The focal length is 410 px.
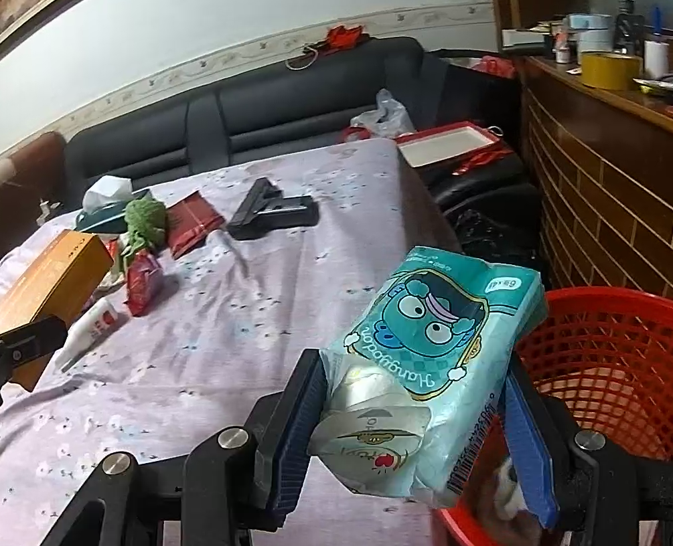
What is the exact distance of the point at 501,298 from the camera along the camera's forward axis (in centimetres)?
11.5

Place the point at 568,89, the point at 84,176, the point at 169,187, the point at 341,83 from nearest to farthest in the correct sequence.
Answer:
the point at 568,89
the point at 169,187
the point at 341,83
the point at 84,176

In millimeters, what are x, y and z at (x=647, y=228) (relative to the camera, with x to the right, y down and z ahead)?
(433, -60, 456)

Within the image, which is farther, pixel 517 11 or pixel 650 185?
pixel 517 11

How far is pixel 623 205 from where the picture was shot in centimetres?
51.0

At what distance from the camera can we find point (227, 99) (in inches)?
58.97

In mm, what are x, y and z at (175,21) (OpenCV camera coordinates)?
(-791, -1115, 1529)

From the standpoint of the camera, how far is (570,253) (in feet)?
2.513

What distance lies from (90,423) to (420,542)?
28.8 centimetres

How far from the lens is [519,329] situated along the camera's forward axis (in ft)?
0.357

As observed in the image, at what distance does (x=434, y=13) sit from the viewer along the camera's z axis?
1406 millimetres

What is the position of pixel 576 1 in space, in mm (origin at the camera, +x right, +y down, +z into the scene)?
(621, -747, 797)

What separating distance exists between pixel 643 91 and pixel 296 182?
547 millimetres

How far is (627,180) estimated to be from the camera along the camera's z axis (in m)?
0.479

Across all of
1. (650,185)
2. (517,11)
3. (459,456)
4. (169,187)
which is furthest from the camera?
(517,11)

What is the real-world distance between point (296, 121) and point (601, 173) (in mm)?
1159

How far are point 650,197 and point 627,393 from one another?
34.0 centimetres

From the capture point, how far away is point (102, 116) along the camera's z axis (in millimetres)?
1801

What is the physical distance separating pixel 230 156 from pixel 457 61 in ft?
3.009

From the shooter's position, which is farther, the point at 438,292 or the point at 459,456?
the point at 438,292

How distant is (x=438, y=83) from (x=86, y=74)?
1799mm

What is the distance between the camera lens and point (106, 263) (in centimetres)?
22.4

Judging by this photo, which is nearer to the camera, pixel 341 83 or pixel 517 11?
pixel 517 11
